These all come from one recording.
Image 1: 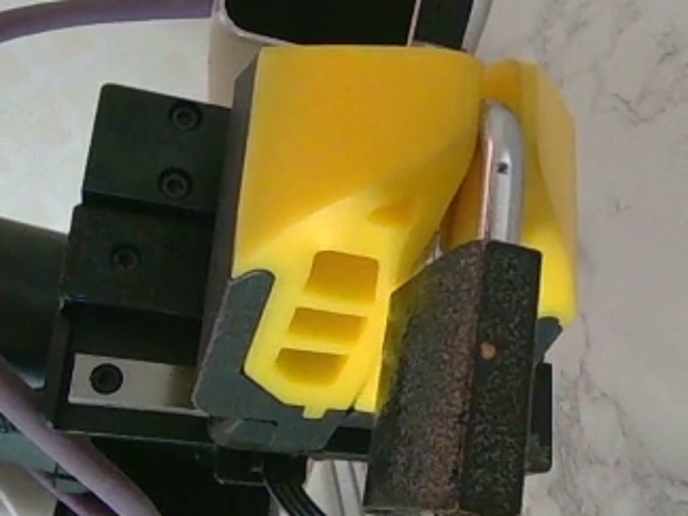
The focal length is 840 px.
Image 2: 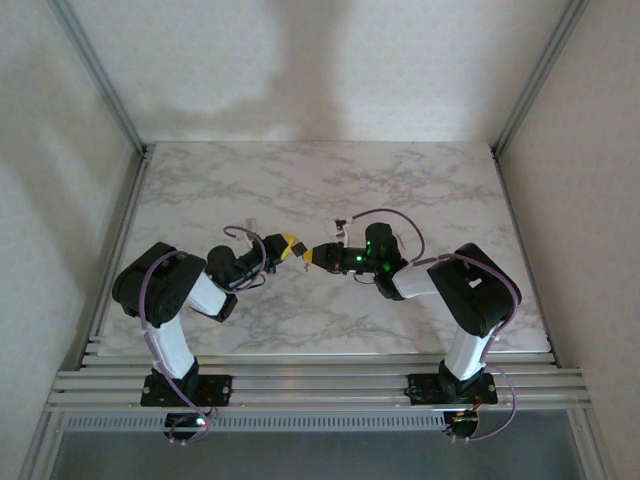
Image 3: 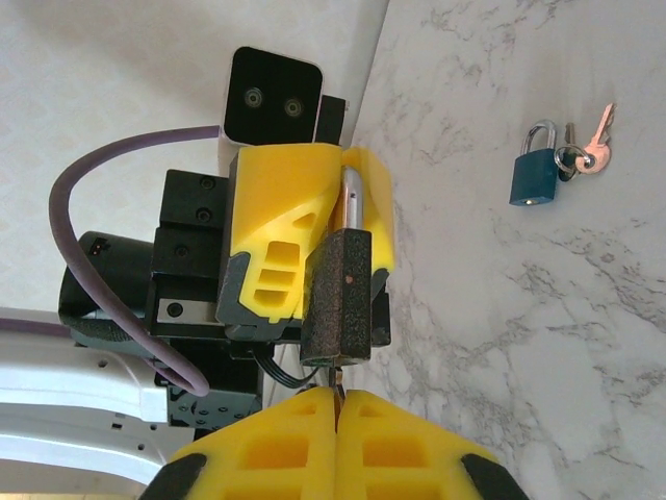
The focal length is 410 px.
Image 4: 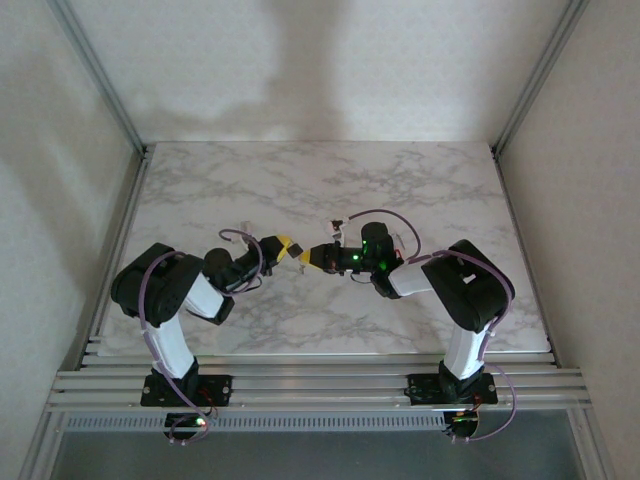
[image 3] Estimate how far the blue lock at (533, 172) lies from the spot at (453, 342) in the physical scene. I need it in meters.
0.113 metres.
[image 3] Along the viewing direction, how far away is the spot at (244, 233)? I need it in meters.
0.111 metres.
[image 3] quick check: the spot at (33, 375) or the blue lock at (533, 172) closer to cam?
The blue lock at (533, 172).
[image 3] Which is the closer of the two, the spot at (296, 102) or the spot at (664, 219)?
The spot at (664, 219).
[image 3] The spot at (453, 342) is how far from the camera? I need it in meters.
0.256 metres.
